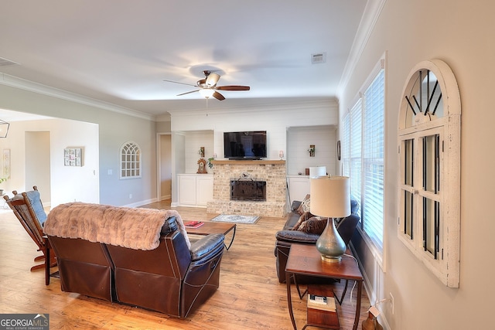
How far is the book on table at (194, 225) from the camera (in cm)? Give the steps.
Edges: (184, 223), (203, 223)
Actual size: about 30.4 cm
Apparent size = 203 - 184 = 19 px
Focal length: about 230 px
Distance = focal length * actual size / apparent size = 230 * 30.4 / 19 = 368.0 cm
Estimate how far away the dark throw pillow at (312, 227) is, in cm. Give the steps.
Edges: (300, 224), (324, 228)
Actual size: about 27.7 cm
Apparent size = sqrt((324 - 300)^2 + (228 - 224)^2) = 24 px
Distance = focal length * actual size / apparent size = 230 * 27.7 / 24 = 265.5 cm
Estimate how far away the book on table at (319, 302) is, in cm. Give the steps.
Edges: (307, 301), (335, 304)
Actual size: about 24.9 cm
Apparent size = sqrt((335 - 307)^2 + (304 - 301)^2) = 28 px
Distance = focal length * actual size / apparent size = 230 * 24.9 / 28 = 204.5 cm
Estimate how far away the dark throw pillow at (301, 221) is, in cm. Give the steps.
Edges: (292, 229), (310, 212)
Actual size: about 30.7 cm
Apparent size = sqrt((310 - 292)^2 + (229 - 212)^2) = 25 px
Distance = focal length * actual size / apparent size = 230 * 30.7 / 25 = 282.4 cm
